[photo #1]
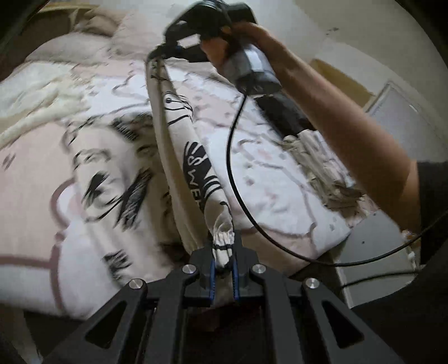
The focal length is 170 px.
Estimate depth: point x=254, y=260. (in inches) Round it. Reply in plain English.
Roughly 3 inches.
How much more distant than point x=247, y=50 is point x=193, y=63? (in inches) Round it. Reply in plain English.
It's 23 inches farther away.
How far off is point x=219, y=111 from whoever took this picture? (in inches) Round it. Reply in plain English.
Somewhere near 21 inches.
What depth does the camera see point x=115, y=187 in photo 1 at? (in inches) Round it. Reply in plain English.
The depth is 8 inches.
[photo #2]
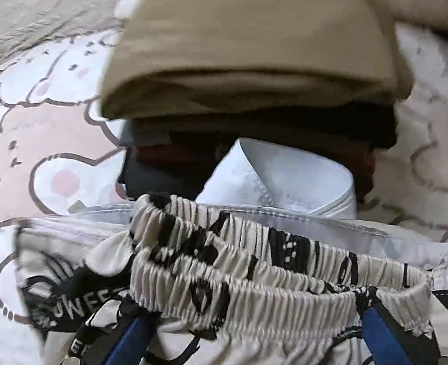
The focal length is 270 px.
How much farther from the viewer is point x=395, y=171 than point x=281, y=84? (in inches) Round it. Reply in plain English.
Roughly 7 inches.
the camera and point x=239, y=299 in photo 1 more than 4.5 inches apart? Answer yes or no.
No
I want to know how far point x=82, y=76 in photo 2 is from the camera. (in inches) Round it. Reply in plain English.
Depth: 22 inches.
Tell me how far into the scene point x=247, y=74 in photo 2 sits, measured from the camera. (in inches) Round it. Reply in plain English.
The depth is 8 inches.
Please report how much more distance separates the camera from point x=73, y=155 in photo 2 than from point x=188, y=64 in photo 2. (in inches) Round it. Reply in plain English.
by 10 inches
